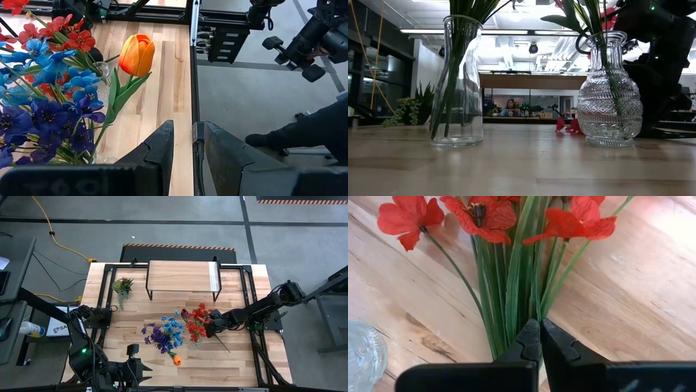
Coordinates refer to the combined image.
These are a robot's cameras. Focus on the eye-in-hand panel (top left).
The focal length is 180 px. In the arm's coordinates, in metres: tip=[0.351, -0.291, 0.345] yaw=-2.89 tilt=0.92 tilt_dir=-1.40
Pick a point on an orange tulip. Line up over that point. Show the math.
Orange tulip: pixel (136, 53)
Spot straight below the gripper: (165, 188)
Gap right in the image ≈ -0.046 m
Gap up in the image ≈ 0.087 m
Image right, in the arm's axes = (cos(yaw), sin(yaw)) = (cos(-2.89), sin(-2.89)) = (-0.969, -0.249)
Image up, in the arm's axes = (-sin(yaw), cos(yaw)) = (0.249, -0.969)
Move = gap right × image right + gap up × image up = -0.046 × (-0.969, -0.249) + 0.087 × (0.249, -0.969) = (0.066, -0.073) m
Goal = tip + move = (0.351, -0.291) + (0.066, -0.073) = (0.417, -0.364) m
Distance to move = √(0.066² + (-0.073)²) = 0.098 m
Lined up to begin with (within 0.02 m)? 0.098 ≥ 0.02, so no
